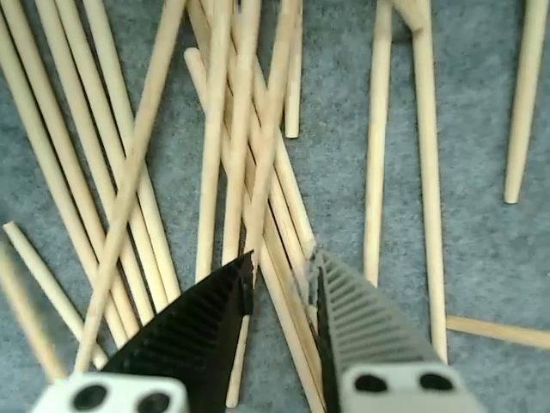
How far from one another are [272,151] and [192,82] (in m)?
0.035

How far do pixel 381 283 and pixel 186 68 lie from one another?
4.18 inches

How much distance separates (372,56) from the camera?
12.1 cm

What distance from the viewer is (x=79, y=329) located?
16.3 centimetres

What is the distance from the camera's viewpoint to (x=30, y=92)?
0.427 ft

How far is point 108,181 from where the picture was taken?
141 millimetres

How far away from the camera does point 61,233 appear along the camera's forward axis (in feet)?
0.493

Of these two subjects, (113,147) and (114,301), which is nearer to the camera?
(113,147)

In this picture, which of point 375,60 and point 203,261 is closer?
point 375,60

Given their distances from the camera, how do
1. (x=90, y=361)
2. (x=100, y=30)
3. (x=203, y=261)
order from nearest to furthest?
1. (x=100, y=30)
2. (x=203, y=261)
3. (x=90, y=361)

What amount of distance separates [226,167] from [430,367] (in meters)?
0.089

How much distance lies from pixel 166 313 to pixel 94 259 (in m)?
0.069

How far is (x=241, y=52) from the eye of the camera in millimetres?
122

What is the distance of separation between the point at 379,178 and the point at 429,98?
3.0 centimetres

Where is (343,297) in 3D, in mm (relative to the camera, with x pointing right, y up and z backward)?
(18, -24, -103)

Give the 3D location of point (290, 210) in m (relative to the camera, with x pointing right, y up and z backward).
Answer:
(0.006, -0.001, -0.143)

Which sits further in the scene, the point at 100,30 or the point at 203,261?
the point at 203,261

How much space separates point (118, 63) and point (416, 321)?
146 mm

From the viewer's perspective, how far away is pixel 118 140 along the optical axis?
13.5 cm

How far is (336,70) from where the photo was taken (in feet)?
0.406

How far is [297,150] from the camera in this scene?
134 millimetres

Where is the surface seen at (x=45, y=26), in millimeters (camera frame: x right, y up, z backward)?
(-71, 56, -121)

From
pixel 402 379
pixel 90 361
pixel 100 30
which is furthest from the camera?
pixel 90 361
